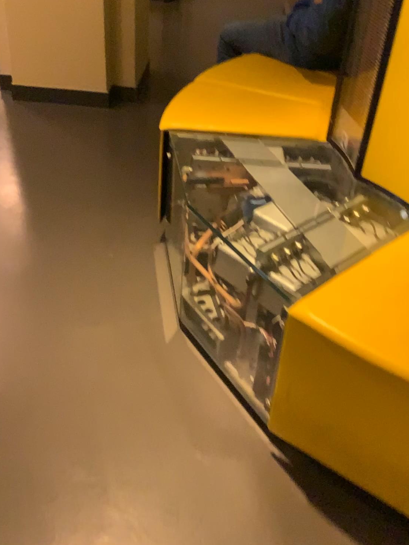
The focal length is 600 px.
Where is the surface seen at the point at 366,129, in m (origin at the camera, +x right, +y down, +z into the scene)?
(0.49, -0.44, 1.79)

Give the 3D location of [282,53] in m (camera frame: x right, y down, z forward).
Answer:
(0.35, -0.99, 2.63)

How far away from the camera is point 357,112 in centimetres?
191

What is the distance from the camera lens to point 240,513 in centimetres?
149

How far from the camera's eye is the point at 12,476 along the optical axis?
4.95 ft

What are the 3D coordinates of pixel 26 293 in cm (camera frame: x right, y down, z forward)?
(-62, 7, 207)

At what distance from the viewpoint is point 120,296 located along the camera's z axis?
2104 mm

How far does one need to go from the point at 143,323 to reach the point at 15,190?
1.04 meters

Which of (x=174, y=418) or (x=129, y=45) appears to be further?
(x=129, y=45)

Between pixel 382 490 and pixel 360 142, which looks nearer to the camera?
pixel 382 490

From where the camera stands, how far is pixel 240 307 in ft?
5.42

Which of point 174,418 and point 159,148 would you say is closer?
point 174,418

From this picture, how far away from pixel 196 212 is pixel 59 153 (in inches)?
50.6

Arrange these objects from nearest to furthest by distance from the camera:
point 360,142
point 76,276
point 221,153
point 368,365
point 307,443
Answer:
1. point 368,365
2. point 307,443
3. point 360,142
4. point 221,153
5. point 76,276

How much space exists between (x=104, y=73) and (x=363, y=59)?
1853 millimetres

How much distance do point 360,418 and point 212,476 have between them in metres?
0.44

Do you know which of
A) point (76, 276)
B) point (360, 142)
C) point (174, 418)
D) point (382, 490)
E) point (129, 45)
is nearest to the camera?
point (382, 490)

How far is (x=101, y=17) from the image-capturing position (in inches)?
122

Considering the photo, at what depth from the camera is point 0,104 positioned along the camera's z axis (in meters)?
3.38

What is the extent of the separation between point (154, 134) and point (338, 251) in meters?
1.83

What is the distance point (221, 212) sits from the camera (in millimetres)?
1841

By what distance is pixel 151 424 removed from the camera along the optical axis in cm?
167

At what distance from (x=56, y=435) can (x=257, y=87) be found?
159cm
